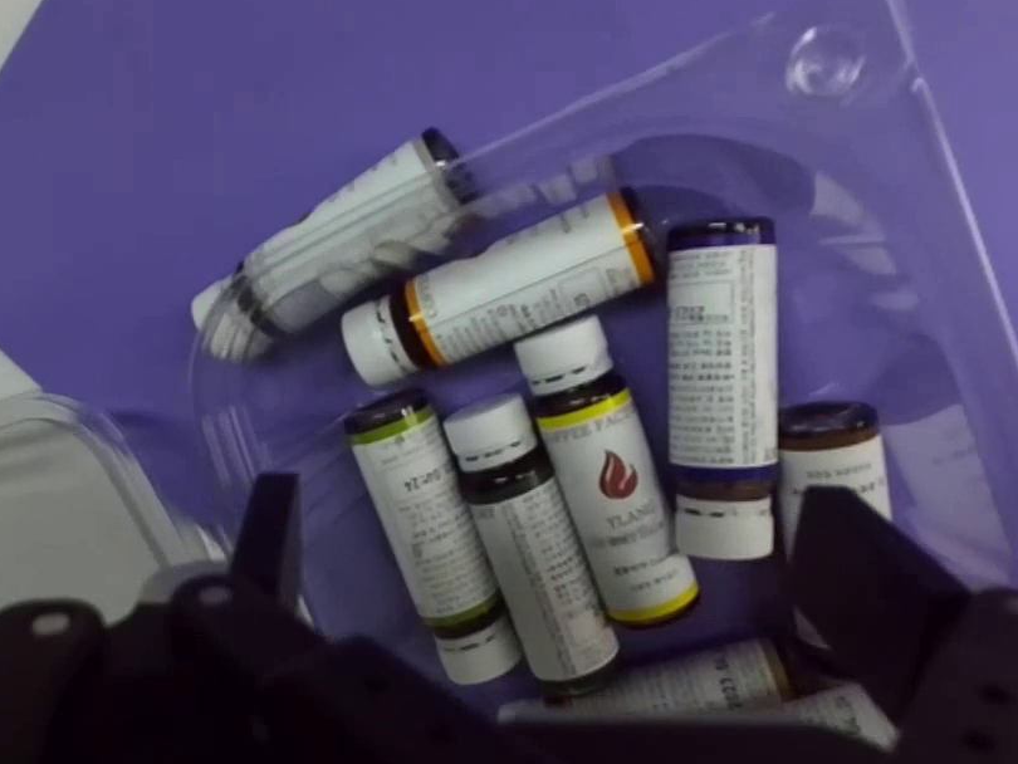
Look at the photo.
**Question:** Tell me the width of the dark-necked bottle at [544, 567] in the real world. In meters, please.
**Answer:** 0.023

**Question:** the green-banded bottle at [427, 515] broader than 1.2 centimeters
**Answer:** Yes.

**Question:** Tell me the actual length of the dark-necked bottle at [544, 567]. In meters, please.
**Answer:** 0.078

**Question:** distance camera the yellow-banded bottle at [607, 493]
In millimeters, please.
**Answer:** 224

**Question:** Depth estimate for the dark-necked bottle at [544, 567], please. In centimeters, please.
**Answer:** 23.2

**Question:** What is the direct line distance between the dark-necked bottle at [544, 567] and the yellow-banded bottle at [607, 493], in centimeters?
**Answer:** 2.5

